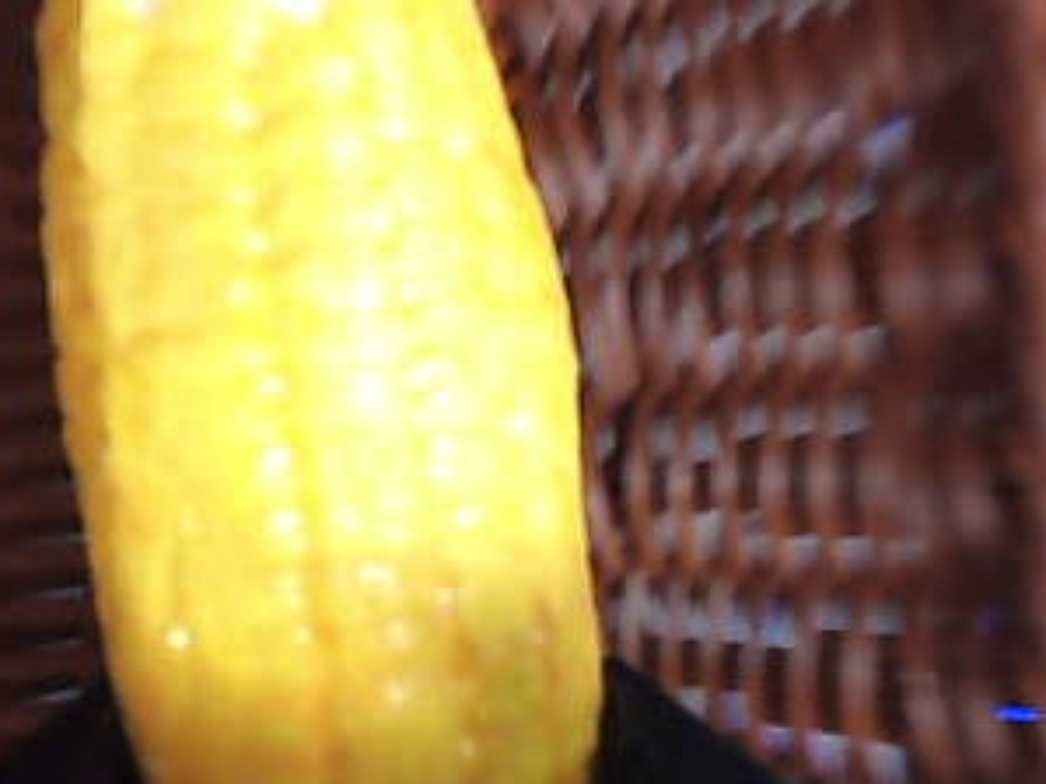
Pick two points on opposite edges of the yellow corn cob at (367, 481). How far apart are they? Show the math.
Physical size ≈ 3.7 cm
Endpoints: (82, 517), (582, 455)
Size in pixels = √((582 − 82)² + (517 − 455)²) = 504 px
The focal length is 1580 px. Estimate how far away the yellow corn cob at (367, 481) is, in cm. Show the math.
Distance = focal length × physical size ÷ size in pixels = 1580 × 3.7 ÷ 504 = 11.6 cm
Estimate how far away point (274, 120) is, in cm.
10.9
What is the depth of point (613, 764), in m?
0.117
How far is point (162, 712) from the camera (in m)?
0.111
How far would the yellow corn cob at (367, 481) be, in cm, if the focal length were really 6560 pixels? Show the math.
Distance = focal length × physical size ÷ size in pixels = 6560 × 3.7 ÷ 504 = 48.2 cm
